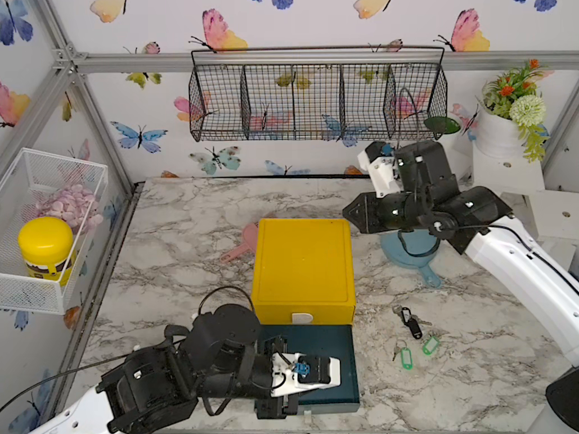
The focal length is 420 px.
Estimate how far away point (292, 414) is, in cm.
52.4
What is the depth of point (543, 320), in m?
0.492
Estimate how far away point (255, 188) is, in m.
1.237
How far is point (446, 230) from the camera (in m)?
0.540
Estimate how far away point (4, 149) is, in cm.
75.0
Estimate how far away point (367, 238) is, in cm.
112.5
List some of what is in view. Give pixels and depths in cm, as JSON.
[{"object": "key with black tag", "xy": [414, 324], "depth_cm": 95.9}, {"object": "yellow lidded jar", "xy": [46, 244], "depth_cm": 64.2}, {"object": "pink flower bunch", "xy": [76, 204], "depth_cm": 70.4}, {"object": "white pot with flowers", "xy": [511, 122], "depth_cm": 86.7}]
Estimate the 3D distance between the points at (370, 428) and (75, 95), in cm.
98.0
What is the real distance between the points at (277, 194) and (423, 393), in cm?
64.5
